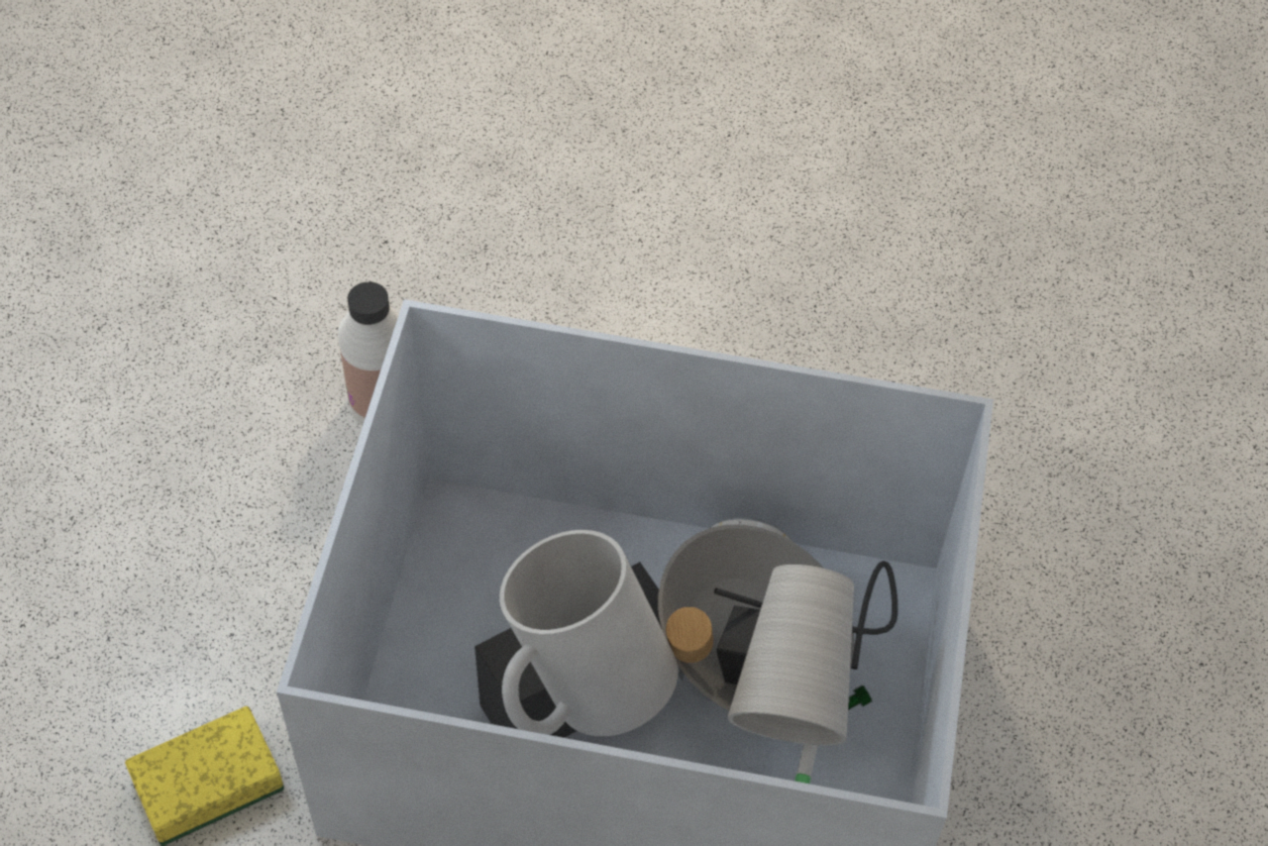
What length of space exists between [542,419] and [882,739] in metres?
0.332

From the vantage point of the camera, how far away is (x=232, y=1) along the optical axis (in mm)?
1818

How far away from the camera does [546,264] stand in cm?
165.7

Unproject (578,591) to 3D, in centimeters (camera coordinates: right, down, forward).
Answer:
(-3.7, 11.1, 131.5)

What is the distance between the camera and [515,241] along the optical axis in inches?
65.75

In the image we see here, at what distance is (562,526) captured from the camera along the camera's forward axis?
151.3 centimetres

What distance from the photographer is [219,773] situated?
4.487 feet

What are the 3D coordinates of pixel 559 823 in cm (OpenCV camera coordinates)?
(-4.7, 25.4, 127.4)

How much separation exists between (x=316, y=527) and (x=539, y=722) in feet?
1.056

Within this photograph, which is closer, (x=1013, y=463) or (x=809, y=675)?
(x=809, y=675)

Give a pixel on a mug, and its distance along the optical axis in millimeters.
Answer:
(593, 654), 1238 millimeters

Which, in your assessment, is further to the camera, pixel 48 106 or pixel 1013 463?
pixel 48 106

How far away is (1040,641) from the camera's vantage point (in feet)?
4.827

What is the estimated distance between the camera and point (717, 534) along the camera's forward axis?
54.89 inches

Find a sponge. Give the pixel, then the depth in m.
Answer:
(204, 775), 1.366 m

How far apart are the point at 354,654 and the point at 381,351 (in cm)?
23.8

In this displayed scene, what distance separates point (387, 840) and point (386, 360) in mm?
325

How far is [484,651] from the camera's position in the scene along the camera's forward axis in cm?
135.0

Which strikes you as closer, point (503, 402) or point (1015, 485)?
point (503, 402)
